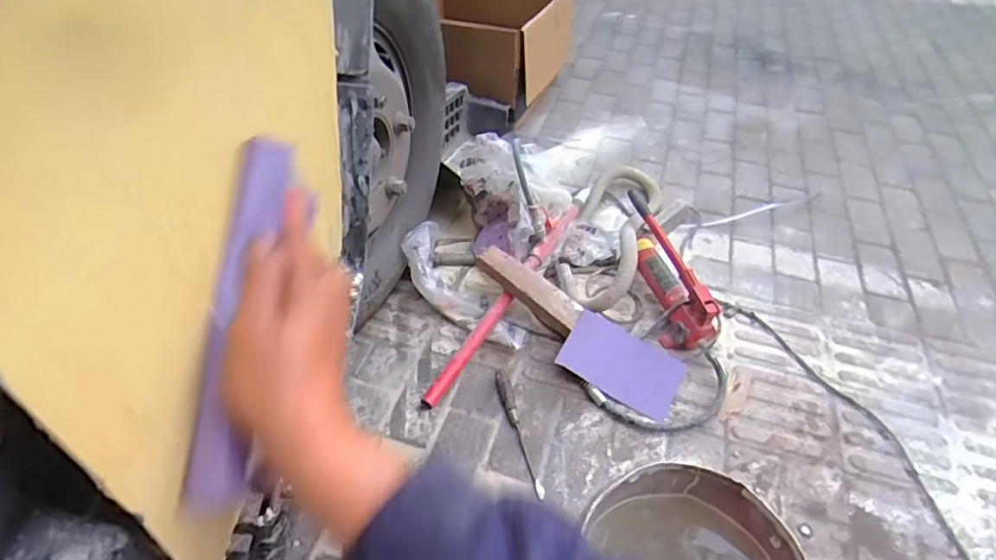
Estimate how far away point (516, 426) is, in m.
0.99
